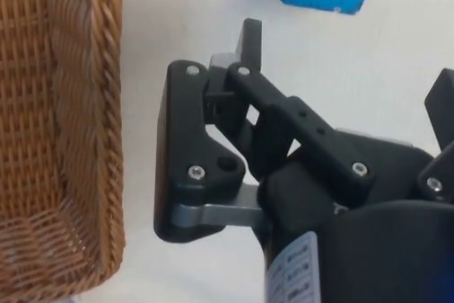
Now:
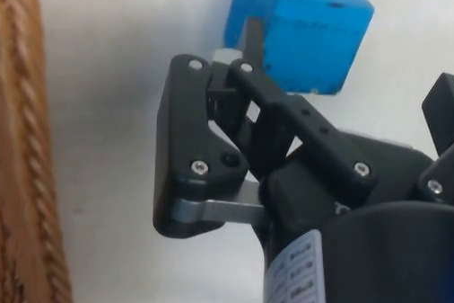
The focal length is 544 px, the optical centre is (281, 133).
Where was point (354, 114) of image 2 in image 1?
[362, 42]
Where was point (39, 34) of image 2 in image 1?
out of view
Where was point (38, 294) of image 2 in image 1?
[92, 178]
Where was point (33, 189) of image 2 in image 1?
[103, 77]
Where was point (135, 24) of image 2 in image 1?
out of view
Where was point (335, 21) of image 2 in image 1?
out of view
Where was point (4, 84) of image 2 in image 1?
out of view
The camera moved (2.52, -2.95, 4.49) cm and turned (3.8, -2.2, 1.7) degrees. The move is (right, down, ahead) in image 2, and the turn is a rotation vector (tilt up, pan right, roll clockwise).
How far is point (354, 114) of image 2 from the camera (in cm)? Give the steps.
In image 1: (362, 42)
Lens distortion: small
Corrected for the turn = (362, 42) rotated by (-3.8, 2.2, -1.7) degrees = (380, 76)
Parallax in y = 76 − 114 = -38 px
Pixels from centre = 76 − 133 = -57 px
Depth = (focal length × move down − pixels from centre × move ahead) ÷ parallax = (544 × (-2.95) − (-57) × 4.49) ÷ (-38) = (-1604.8 − (-255.93)) ÷ (-38) = -1348.87 ÷ (-38) = 35.5 cm
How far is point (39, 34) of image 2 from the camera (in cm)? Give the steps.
In image 1: out of view, so can't triangulate
Depth by eye ≈ 18.8 cm
